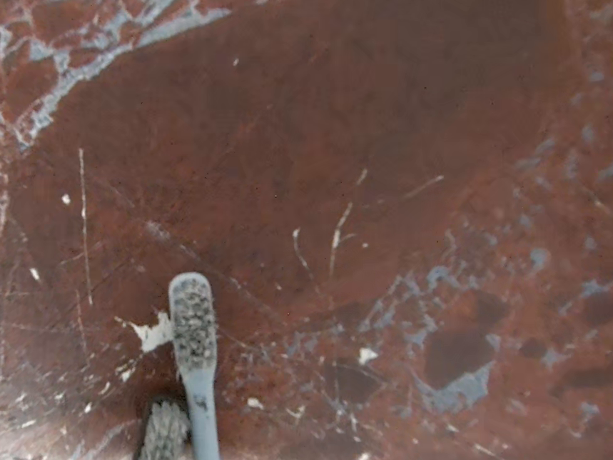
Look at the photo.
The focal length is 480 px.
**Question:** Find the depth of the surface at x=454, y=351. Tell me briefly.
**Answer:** Roughly 14 centimeters from the viewpoint.

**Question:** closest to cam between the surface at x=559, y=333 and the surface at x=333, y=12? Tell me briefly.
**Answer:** The surface at x=333, y=12, by the look of it.

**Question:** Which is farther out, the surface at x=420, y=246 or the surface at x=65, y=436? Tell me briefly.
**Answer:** The more distant is the surface at x=420, y=246.

